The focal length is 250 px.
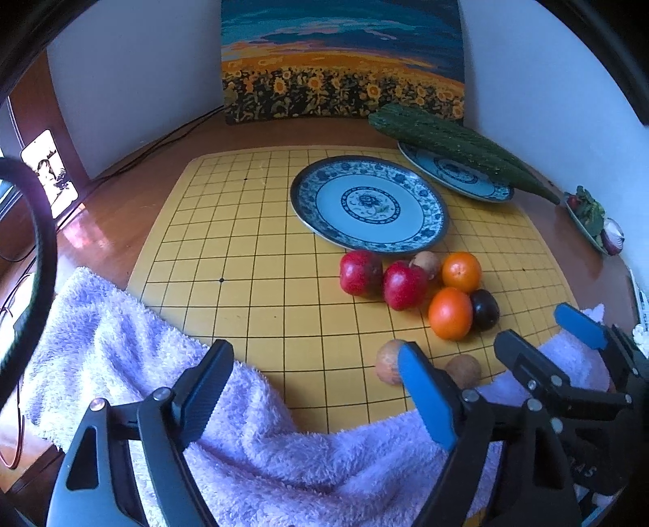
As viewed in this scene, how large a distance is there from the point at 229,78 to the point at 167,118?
0.152 m

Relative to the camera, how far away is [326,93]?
1.171ft

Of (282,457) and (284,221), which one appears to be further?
(284,221)

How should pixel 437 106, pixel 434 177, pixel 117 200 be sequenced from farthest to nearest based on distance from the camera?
1. pixel 437 106
2. pixel 117 200
3. pixel 434 177

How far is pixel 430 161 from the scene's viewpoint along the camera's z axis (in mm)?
282

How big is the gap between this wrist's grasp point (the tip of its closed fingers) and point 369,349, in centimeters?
4.0

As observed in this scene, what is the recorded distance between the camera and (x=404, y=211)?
0.218 metres

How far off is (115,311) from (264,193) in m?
0.175

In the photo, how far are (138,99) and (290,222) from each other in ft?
1.404

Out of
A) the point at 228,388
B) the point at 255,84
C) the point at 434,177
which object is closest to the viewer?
the point at 228,388

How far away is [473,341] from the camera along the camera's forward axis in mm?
149

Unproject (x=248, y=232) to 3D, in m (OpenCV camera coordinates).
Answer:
(-0.056, -0.038, 0.204)

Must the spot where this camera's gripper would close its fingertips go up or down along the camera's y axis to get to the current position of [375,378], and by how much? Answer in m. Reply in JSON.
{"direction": "down", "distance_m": 0.026}

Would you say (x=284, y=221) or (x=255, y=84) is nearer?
(x=284, y=221)

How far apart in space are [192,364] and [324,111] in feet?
1.446

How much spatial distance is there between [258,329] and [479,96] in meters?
0.661

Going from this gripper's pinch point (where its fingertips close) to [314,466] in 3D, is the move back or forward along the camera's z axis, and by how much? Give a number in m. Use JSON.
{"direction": "back", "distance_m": 0.039}

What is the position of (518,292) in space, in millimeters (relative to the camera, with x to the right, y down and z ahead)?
(188, 15, 172)

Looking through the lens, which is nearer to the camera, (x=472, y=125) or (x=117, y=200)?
(x=117, y=200)

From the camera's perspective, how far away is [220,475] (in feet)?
0.265

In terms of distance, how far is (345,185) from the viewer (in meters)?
0.238

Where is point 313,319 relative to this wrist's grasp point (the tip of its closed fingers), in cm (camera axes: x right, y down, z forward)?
(0.0, -0.7, 2.9)

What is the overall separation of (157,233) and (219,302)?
0.112 meters

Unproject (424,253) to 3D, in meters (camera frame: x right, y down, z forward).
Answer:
(0.080, -0.017, 0.166)

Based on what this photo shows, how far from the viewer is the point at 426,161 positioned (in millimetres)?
282

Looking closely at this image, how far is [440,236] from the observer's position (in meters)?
0.184

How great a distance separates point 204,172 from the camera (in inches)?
10.46
